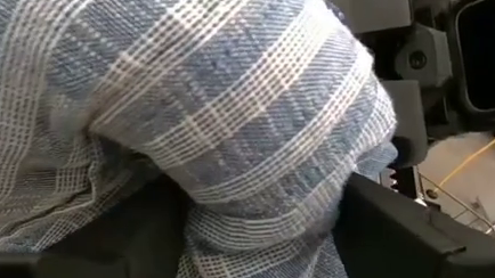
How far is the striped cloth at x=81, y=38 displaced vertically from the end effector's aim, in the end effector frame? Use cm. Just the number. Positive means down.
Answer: -4.6
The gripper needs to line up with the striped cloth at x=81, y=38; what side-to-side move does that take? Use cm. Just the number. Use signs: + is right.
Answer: -3.4
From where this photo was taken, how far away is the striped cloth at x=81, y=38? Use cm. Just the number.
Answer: 6.2
